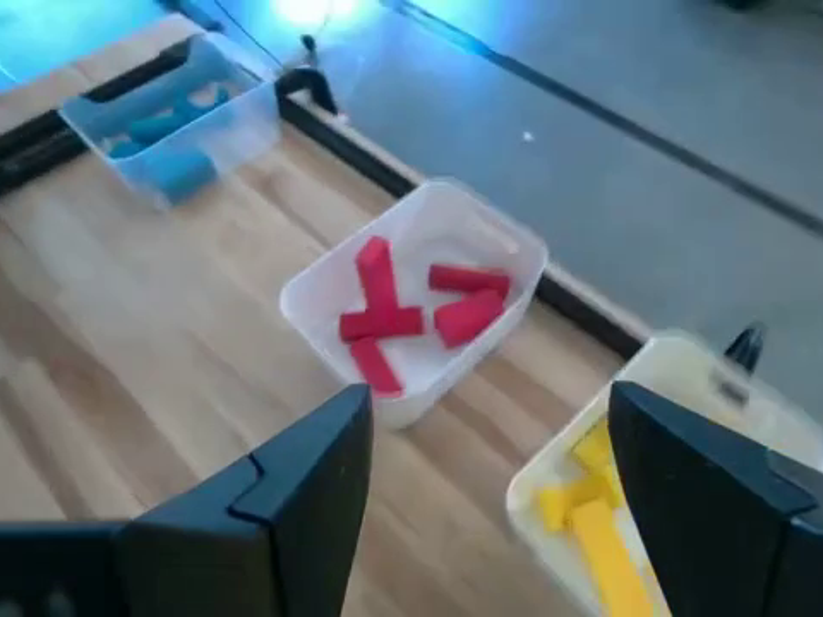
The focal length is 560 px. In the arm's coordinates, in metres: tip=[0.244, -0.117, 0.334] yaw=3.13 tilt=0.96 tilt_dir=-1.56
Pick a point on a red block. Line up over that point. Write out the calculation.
Red block: pixel (462, 317)
Going straight down, the gripper lands at: (467, 609)
Offset right in the image ≈ -0.002 m
Offset up in the image ≈ 0.223 m
Image right, in the arm's axes = (cos(yaw), sin(yaw)) = (cos(3.13), sin(3.13)) = (-1.000, 0.012)
Image up, in the arm's axes = (-sin(yaw), cos(yaw)) = (-0.012, -1.000)
Move = offset right · image right + offset up · image up = -0.002 · (-1.000, 0.012) + 0.223 · (-0.012, -1.000) = (-0.001, -0.223) m
Goal = tip + move = (0.244, -0.117) + (-0.001, -0.223) = (0.243, -0.340) m
Distance to move = √((-0.001)² + (-0.223)²) = 0.223 m
Lined up already (within 0.02 m)? 0.223 ≥ 0.02, so no
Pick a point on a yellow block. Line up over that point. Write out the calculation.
Yellow block: pixel (623, 592)
Going straight down, the gripper lands at: (467, 609)
Offset right in the image ≈ 0.108 m
Offset up in the image ≈ 0.009 m
Image right, in the arm's axes = (cos(yaw), sin(yaw)) = (cos(3.13), sin(3.13)) = (-1.000, 0.012)
Image up, in the arm's axes = (-sin(yaw), cos(yaw)) = (-0.012, -1.000)
Move = offset right · image right + offset up · image up = 0.108 · (-1.000, 0.012) + 0.009 · (-0.012, -1.000) = (-0.108, -0.008) m
Goal = tip + move = (0.244, -0.117) + (-0.108, -0.008) = (0.136, -0.125) m
Distance to move = √((-0.108)² + (-0.008)²) = 0.108 m
Lined up already (within 0.02 m)? 0.108 ≥ 0.02, so no
